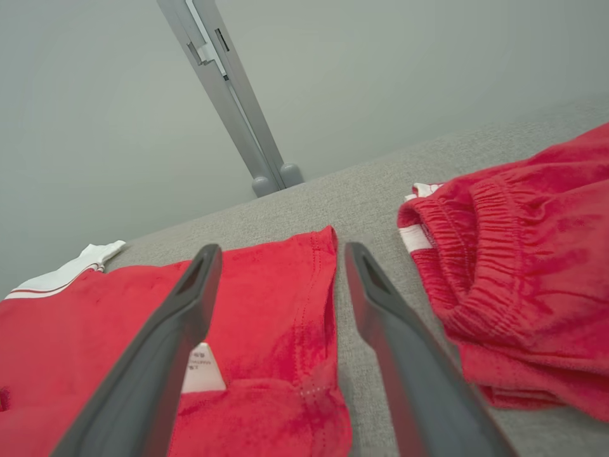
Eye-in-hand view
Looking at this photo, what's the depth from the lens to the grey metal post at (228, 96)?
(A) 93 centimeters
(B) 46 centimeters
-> (B) 46 centimeters
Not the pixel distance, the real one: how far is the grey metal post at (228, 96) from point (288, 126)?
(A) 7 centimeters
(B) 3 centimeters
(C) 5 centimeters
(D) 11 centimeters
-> (D) 11 centimeters
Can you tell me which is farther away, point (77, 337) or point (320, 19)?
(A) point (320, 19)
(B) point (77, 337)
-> (A) point (320, 19)
